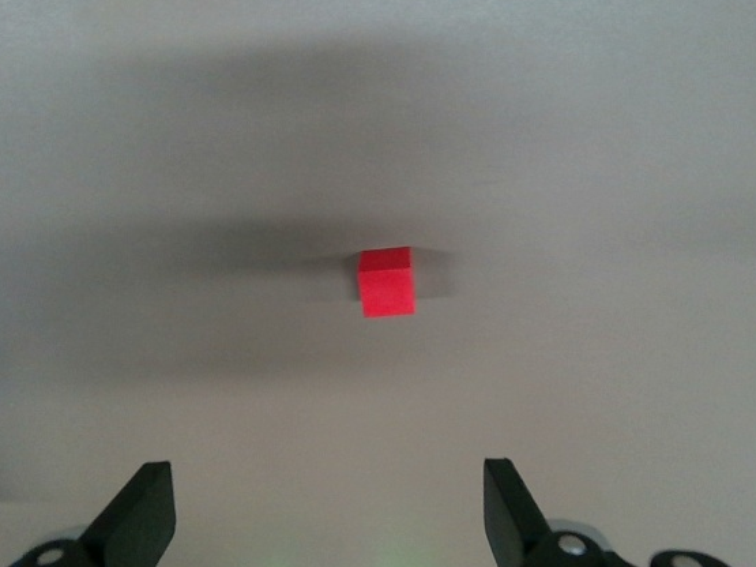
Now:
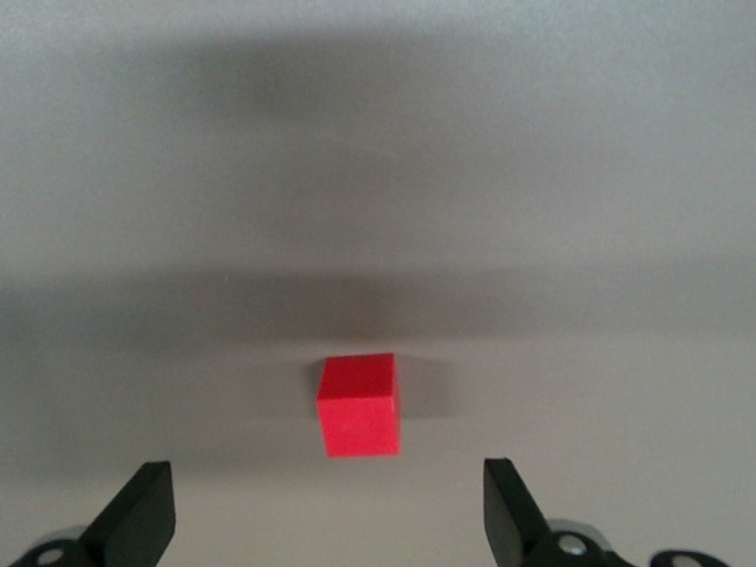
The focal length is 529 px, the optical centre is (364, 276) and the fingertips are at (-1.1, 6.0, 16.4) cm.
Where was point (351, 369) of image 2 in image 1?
[379, 255]
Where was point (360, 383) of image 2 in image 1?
[387, 262]
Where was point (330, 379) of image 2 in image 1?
[365, 262]
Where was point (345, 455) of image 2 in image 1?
[376, 316]
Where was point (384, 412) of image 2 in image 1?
[405, 280]
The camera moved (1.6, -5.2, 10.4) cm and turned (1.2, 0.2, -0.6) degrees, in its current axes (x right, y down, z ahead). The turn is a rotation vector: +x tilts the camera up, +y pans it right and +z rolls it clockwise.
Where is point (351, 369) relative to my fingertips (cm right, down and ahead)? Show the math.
Match in image 1: (379, 255)
Lens distortion: small
With the camera's turn undone = (379, 255) rotated by (-1.2, -0.2, 0.6) degrees = (377, 266)
Disparity in y = 266 - 369 = -103 px
Pixels from centre = 266 - 276 = -10 px
Depth = (focal length * move down - pixels from centre * move ahead) / disparity = (529 * (-5.2) - (-10) * 10.4) / (-103) = (-2750.8 - (-104)) / (-103) = -2646.8 / (-103) = 25.7 cm
Right of the camera = (x - centre x) * depth / focal length = (351 - 364) * 25.7 / 529 = -0.6 cm
Down from the camera = (y - centre y) * depth / focal length = (369 - 276) * 25.7 / 529 = 4.5 cm
Offset = (right, down, depth) - fingertips = (-0.6, 4.5, 25.7) - (-1.1, 6.0, 16.4) = (0.5, -1.5, 9.3) cm
Between the fingers? no
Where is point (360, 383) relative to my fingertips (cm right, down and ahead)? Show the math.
Match in image 1: (387, 262)
Lens distortion: small
With the camera's turn undone = (387, 262) rotated by (-1.2, -0.2, 0.6) degrees = (385, 273)
Disparity in y = 273 - 383 = -110 px
Pixels from centre = 273 - 276 = -3 px
Depth = (focal length * move down - pixels from centre * move ahead) / disparity = (529 * (-5.2) - (-3) * 10.4) / (-110) = (-2750.8 - (-31.2)) / (-110) = -2719.6 / (-110) = 24.7 cm
Right of the camera = (x - centre x) * depth / focal length = (360 - 364) * 24.7 / 529 = -0.2 cm
Down from the camera = (y - centre y) * depth / focal length = (383 - 276) * 24.7 / 529 = 5.0 cm
Offset = (right, down, depth) - fingertips = (-0.2, 5.0, 24.7) - (-1.1, 6.0, 16.4) = (0.9, -1.0, 8.3) cm
Between the fingers? no
